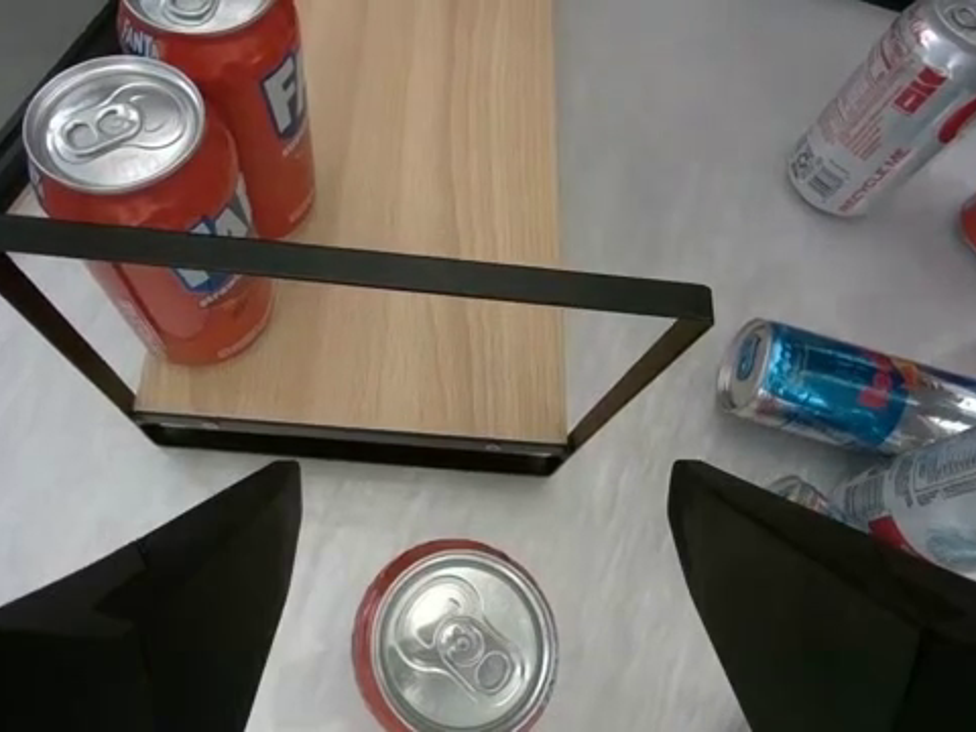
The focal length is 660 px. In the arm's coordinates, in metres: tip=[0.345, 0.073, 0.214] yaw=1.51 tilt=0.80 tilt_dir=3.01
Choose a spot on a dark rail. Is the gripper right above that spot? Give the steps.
Dark rail: pixel (332, 275)
Spot straight below the gripper: (428, 579)
Gap right in the picture ≈ -0.029 m
Gap up in the picture ≈ 0.066 m
Picture right, in the arm's axes = (cos(yaw), sin(yaw)) = (cos(1.51), sin(1.51)) = (0.061, 0.998)
Picture up, in the arm's axes = (-sin(yaw), cos(yaw)) = (-0.998, 0.061)
Move = gap right * picture right + gap up * picture up = -0.029 * (0.061, 0.998) + 0.066 * (-0.998, 0.061) = (-0.068, -0.025) m
Goal = tip + move = (0.345, 0.073) + (-0.068, -0.025) = (0.277, 0.048) m
Length of the move = sqrt((-0.068)^2 + (-0.025)^2) = 0.072 m
Lined up (within 0.02 m)? 0.072 >= 0.02, so no
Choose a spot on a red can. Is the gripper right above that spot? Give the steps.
Red can: pixel (454, 641)
Spot straight below the gripper: (428, 579)
Gap right in the picture ≈ 0.007 m
Gap up in the picture ≈ -0.018 m
Picture right, in the arm's axes = (cos(yaw), sin(yaw)) = (cos(1.51), sin(1.51)) = (0.061, 0.998)
Picture up, in the arm's axes = (-sin(yaw), cos(yaw)) = (-0.998, 0.061)
Move = gap right * picture right + gap up * picture up = 0.007 * (0.061, 0.998) + (-0.018) * (-0.998, 0.061) = (0.018, 0.006) m
Goal = tip + move = (0.345, 0.073) + (0.018, 0.006) = (0.363, 0.079) m
Length of the move = sqrt(0.018^2 + 0.006^2) = 0.019 m
Lined up (within 0.02 m)? 0.019 < 0.02, so yes
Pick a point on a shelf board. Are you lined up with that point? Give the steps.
Shelf board: pixel (413, 184)
Spot straight below the gripper: (428, 579)
Gap right in the picture ≈ -0.001 m
Gap up in the picture ≈ 0.213 m
Picture right, in the arm's axes = (cos(yaw), sin(yaw)) = (cos(1.51), sin(1.51)) = (0.061, 0.998)
Picture up, in the arm's axes = (-sin(yaw), cos(yaw)) = (-0.998, 0.061)
Move = gap right * picture right + gap up * picture up = -0.001 * (0.061, 0.998) + 0.213 * (-0.998, 0.061) = (-0.213, 0.012) m
Goal = tip + move = (0.345, 0.073) + (-0.213, 0.012) = (0.132, 0.085) m
Length of the move = sqrt((-0.213)^2 + 0.012^2) = 0.213 m
Lined up (within 0.02 m)? 0.213 >= 0.02, so no
